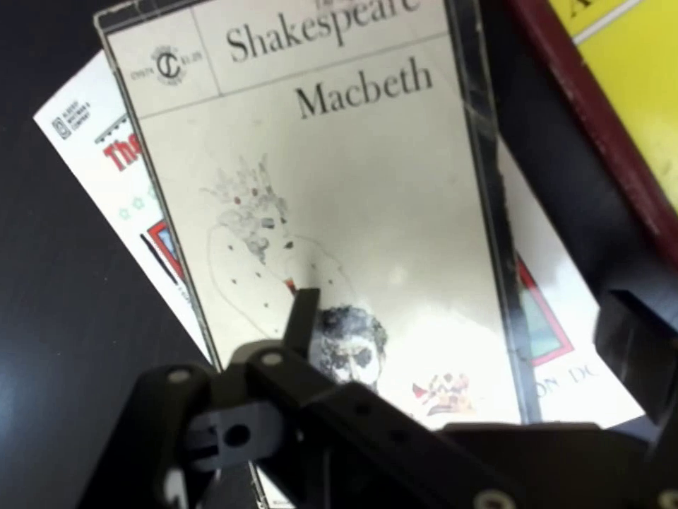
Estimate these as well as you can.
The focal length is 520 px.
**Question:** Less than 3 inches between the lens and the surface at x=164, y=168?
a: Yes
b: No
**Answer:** b

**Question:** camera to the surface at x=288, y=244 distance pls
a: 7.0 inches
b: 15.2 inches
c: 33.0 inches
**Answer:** a

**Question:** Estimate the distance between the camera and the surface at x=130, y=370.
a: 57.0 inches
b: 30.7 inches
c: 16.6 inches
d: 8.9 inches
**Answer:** d

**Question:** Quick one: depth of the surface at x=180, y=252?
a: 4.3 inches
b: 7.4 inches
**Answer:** b

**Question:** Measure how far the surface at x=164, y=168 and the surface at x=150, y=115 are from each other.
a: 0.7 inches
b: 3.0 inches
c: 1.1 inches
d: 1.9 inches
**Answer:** a

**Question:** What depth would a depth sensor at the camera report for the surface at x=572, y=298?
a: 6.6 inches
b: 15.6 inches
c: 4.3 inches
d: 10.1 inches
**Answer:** a

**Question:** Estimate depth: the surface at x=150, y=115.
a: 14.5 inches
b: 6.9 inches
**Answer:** b

